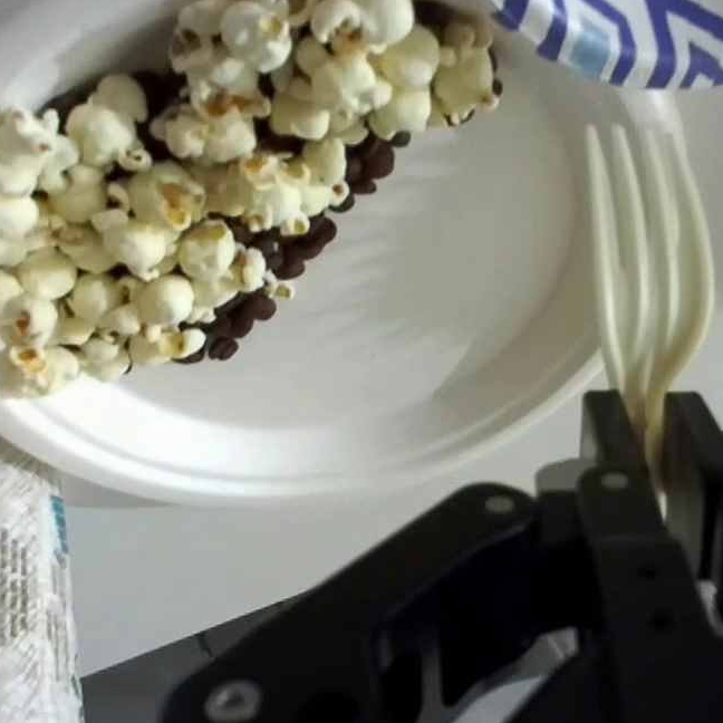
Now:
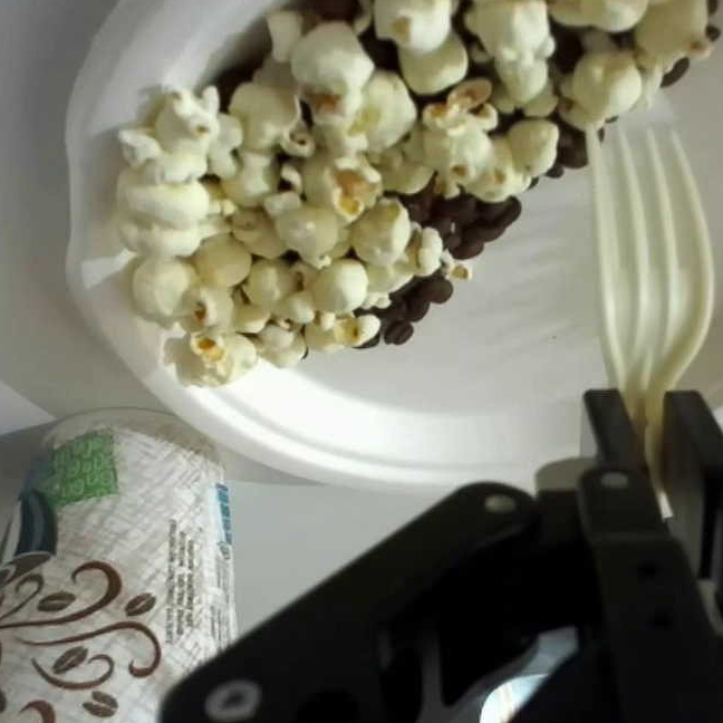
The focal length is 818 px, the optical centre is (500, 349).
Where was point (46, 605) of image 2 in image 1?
out of view
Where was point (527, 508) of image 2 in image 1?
on the gripper
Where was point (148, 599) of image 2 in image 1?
out of view
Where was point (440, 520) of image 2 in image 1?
on the gripper
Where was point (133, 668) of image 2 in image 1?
out of view
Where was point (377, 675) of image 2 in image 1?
on the gripper
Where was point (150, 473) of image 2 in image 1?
out of view
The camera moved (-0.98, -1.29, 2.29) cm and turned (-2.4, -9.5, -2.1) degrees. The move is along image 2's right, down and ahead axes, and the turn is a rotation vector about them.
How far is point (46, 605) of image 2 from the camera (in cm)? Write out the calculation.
Match in image 1: out of view, so can't triangulate
Depth: about 21.5 cm
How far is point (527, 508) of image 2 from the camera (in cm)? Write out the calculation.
Match in image 1: it moves with the camera, so can't triangulate
Depth: about 12.0 cm
